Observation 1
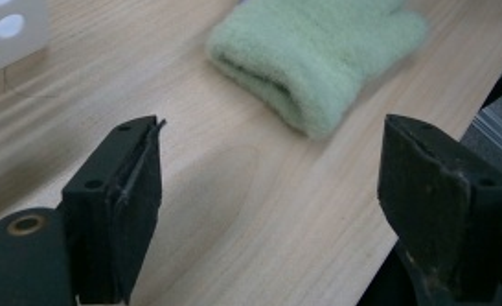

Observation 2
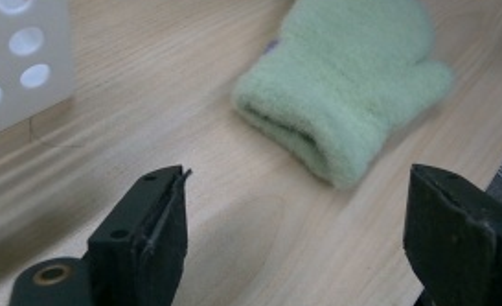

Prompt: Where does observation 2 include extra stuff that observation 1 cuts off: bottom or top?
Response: top

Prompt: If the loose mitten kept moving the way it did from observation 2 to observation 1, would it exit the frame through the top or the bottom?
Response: the top

